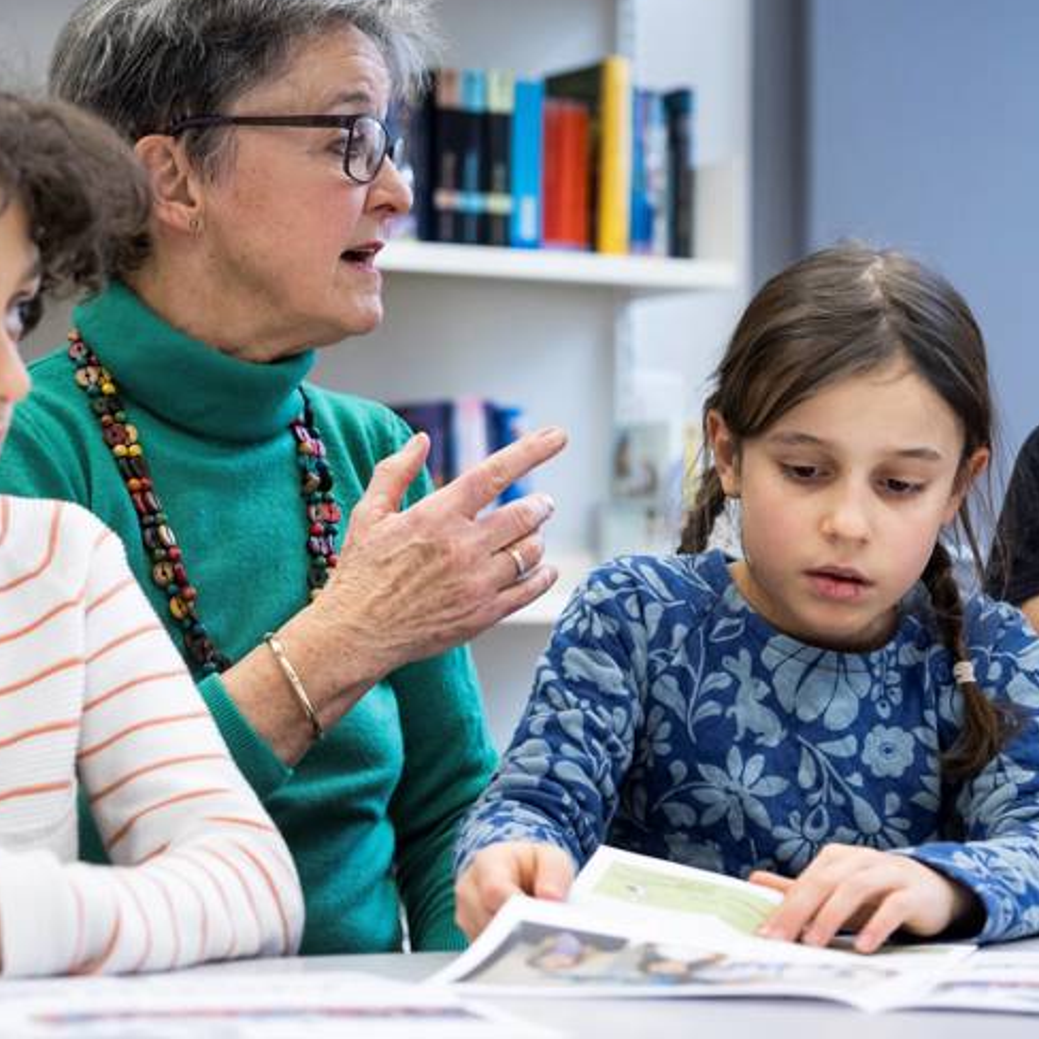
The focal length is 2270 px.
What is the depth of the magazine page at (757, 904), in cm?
131.2
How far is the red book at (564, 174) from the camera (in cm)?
345.3
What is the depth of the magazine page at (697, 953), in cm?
118.1
